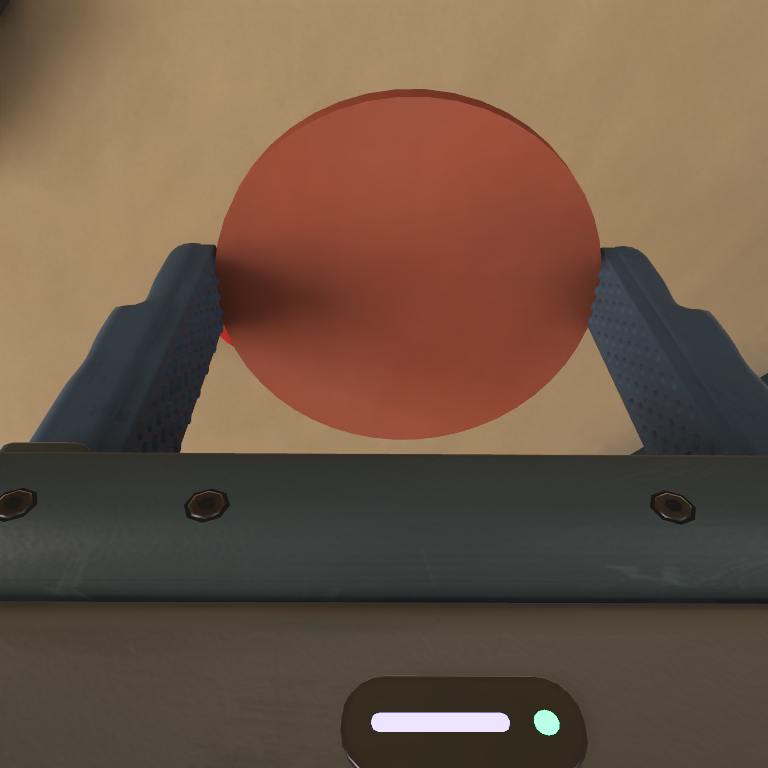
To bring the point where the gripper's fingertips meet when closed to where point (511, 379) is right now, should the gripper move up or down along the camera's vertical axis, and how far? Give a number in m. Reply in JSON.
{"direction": "down", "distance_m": 0.023}

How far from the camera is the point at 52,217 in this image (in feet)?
1.014

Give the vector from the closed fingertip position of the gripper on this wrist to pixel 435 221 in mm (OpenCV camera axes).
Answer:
(6, -11, -15)

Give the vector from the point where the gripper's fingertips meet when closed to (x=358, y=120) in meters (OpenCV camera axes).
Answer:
(-0.011, -0.028, -0.029)

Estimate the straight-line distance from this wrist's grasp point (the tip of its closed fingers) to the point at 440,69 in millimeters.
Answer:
152

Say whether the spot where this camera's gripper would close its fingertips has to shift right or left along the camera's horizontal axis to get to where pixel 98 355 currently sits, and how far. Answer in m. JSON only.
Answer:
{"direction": "left", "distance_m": 0.056}

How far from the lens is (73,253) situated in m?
0.320

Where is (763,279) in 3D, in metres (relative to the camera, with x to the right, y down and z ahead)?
(0.188, -0.052, 0.332)

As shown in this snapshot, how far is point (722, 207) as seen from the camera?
30.9 centimetres

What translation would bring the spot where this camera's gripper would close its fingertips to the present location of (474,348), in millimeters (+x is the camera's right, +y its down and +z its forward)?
(17, 16, 5)

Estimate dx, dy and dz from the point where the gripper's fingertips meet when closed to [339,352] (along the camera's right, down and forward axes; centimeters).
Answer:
(-1.7, 1.7, 0.5)

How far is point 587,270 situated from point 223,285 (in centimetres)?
8.4

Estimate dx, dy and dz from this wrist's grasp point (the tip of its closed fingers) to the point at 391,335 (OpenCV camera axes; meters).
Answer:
(-0.004, 0.013, 0.002)

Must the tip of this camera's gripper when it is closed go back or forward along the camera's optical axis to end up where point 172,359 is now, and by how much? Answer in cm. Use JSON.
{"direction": "back", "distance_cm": 3.9}

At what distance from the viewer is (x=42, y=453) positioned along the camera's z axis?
0.258ft

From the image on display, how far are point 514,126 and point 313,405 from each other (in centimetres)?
8.5

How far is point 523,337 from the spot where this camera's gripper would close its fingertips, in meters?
0.032

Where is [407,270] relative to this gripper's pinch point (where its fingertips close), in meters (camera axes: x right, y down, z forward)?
(0.000, -0.001, -0.008)

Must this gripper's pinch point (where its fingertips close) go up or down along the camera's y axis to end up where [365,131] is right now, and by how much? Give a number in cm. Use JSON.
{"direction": "up", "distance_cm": 2.6}

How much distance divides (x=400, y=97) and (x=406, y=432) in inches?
3.43
